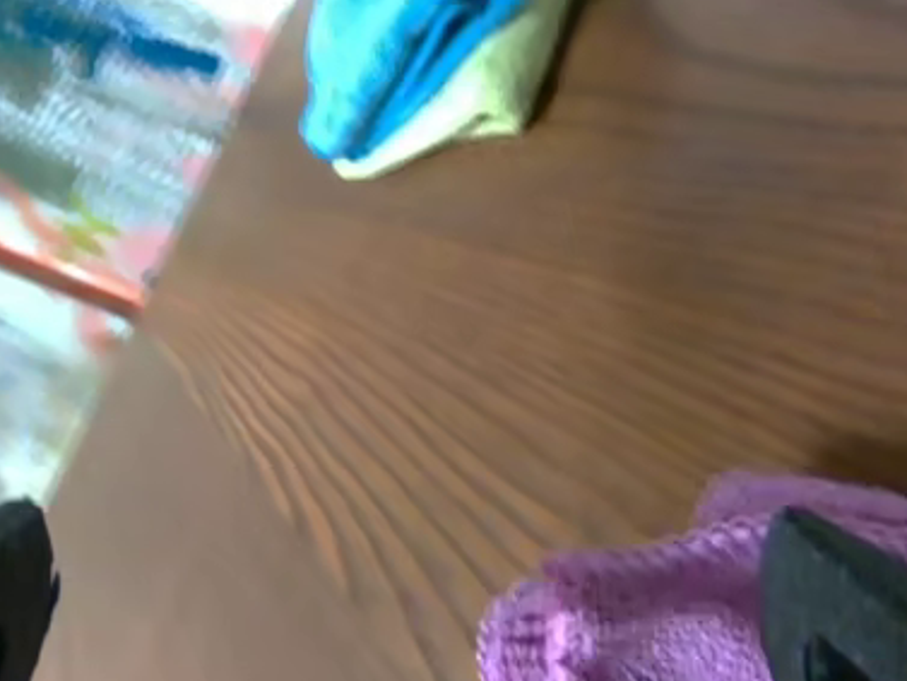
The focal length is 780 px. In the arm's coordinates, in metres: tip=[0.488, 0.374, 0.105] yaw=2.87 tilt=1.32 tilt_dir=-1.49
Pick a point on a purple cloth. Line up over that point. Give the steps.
Purple cloth: pixel (621, 636)
Going straight down, the gripper lands at: (736, 661)
Gap right in the picture: about -0.015 m
Gap up in the picture: about 0.007 m
Picture right, in the arm's axes = (cos(yaw), sin(yaw)) = (cos(2.87), sin(2.87)) = (-0.963, 0.268)
Picture up, in the arm's axes = (-sin(yaw), cos(yaw)) = (-0.268, -0.963)
Move = gap right * picture right + gap up * picture up = -0.015 * (-0.963, 0.268) + 0.007 * (-0.268, -0.963) = (0.013, -0.011) m
New position = tip + move = (0.488, 0.374) + (0.013, -0.011) = (0.501, 0.363) m
Distance to move = sqrt(0.013^2 + (-0.011)^2) = 0.017 m
Already lined up (within 0.02 m)? 0.017 < 0.02, so yes
